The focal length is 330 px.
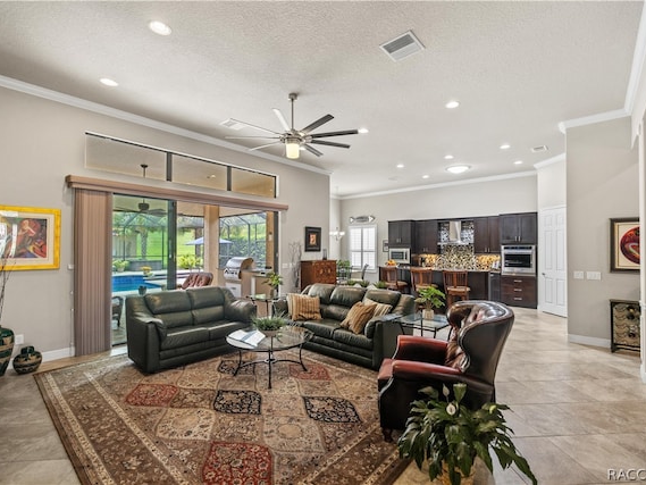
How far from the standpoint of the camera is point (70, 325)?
14.5 feet

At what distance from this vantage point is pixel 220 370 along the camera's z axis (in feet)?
12.9

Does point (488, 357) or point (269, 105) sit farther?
point (269, 105)

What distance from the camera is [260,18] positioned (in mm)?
2789

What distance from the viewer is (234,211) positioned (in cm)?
743

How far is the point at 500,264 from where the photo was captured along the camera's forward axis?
8.41m

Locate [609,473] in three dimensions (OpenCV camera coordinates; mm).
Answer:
(1902, 1530, 2098)

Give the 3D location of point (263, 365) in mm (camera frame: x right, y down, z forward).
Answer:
(-731, 1530, 4095)

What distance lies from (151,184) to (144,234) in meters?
0.83

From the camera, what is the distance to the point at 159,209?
5.47 m

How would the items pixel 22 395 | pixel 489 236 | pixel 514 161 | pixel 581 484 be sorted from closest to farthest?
pixel 581 484, pixel 22 395, pixel 514 161, pixel 489 236

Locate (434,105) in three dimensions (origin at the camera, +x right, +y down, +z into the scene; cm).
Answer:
(153, -189, 442)

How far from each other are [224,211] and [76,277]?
349 centimetres

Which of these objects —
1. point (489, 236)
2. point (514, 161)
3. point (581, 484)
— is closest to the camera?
point (581, 484)

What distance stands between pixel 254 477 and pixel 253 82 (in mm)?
3843

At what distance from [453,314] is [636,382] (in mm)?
2436

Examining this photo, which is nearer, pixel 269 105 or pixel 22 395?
pixel 22 395

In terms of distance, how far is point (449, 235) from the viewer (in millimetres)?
9447

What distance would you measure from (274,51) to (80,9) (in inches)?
62.7

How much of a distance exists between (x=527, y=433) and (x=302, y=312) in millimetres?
3110

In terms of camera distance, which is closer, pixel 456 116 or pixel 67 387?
pixel 67 387

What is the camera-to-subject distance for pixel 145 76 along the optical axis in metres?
3.78

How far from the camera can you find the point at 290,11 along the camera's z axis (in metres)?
2.70
